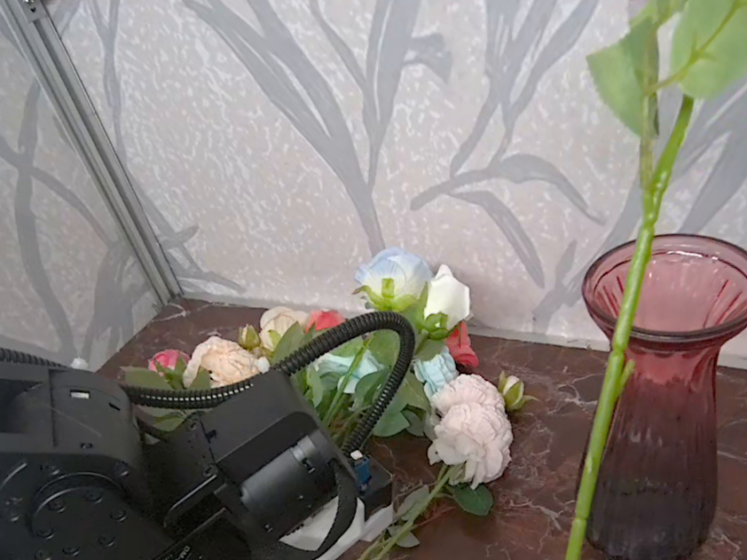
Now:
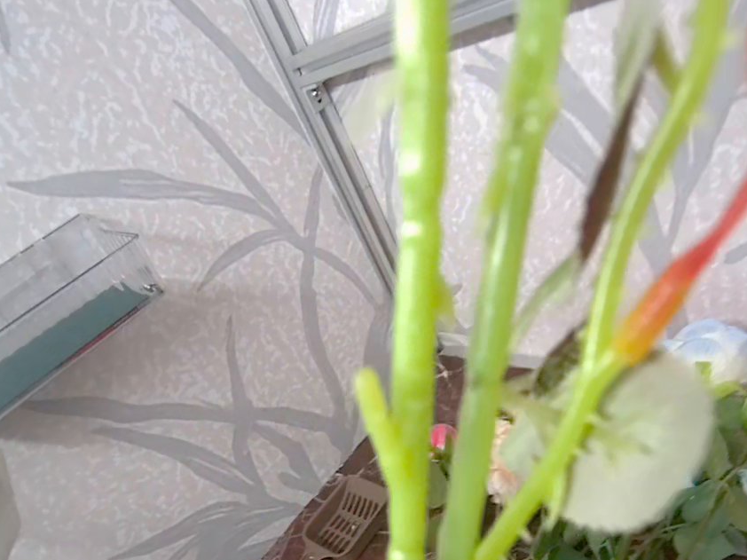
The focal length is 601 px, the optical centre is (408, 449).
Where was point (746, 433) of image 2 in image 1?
[418, 333]
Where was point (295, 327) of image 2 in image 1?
[9, 248]
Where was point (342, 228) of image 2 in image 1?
[65, 153]
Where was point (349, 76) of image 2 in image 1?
out of view
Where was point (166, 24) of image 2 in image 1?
out of view
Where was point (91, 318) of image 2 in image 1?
out of view
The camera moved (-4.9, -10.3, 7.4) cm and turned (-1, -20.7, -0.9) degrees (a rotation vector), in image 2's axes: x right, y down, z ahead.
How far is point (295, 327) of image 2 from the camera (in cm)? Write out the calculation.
Match in image 1: (9, 248)
Lens distortion: small, but non-square pixels can throw off triangulation
Depth by eye ~ 80.3 cm
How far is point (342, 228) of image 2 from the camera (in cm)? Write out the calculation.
Match in image 1: (65, 153)
Lens distortion: small, but non-square pixels can throw off triangulation
Depth by eye ~ 81.7 cm
